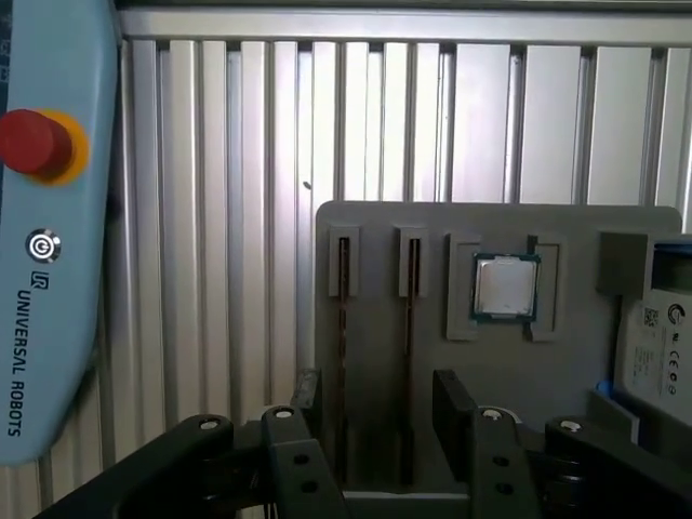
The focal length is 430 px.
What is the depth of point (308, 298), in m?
0.251
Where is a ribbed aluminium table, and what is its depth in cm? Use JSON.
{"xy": [216, 163], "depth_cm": 24.3}
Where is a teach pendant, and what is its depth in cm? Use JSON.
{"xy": [54, 269], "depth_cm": 21.6}
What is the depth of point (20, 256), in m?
0.215
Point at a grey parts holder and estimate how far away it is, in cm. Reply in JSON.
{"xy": [377, 233], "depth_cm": 23.6}
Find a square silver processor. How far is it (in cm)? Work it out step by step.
Location: (505, 285)
Opposite edges: (503, 319), (508, 254)
Size in the image = √((508 - 503)² + (319 - 254)²) = 65 px
Real size ≈ 3.6 cm
Distance from the camera = focal length × real size / size in the image = 430 × 3.6 / 65 = 23.8 cm
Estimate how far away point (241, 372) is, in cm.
25.6
